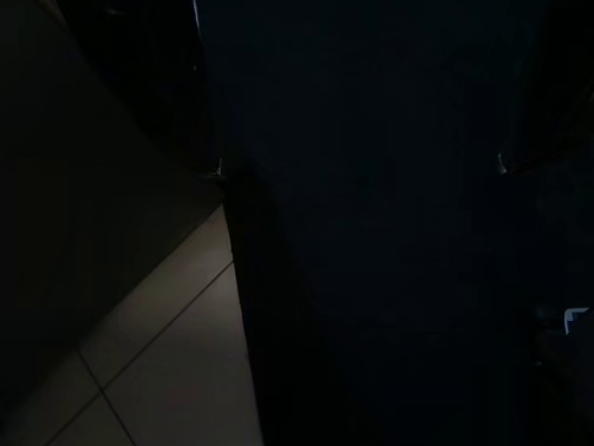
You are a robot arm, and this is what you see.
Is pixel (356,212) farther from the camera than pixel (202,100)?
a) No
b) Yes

b) Yes

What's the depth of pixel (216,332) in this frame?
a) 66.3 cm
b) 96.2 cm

a) 66.3 cm

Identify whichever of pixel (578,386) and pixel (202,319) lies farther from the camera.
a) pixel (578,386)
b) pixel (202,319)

b) pixel (202,319)

